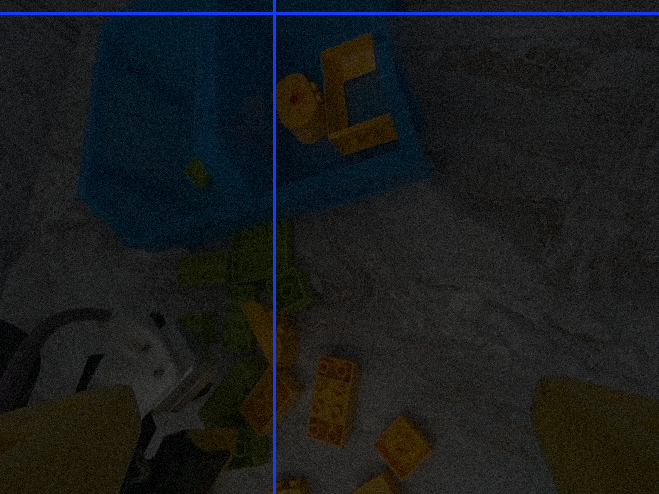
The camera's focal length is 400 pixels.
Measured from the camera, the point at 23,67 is 66.1 cm away.
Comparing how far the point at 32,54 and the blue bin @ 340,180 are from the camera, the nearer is the blue bin @ 340,180.
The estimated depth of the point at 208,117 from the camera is 31.3 cm.
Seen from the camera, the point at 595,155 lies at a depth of 28.8 cm.
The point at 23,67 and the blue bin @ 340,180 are 67.1 cm apart.
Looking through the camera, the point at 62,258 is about 54.7 cm away.
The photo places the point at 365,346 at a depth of 33.0 cm.
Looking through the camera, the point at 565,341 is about 26.9 cm away.
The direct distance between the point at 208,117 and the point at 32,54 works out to 59.0 cm.
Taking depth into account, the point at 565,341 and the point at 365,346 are 14.5 cm apart.
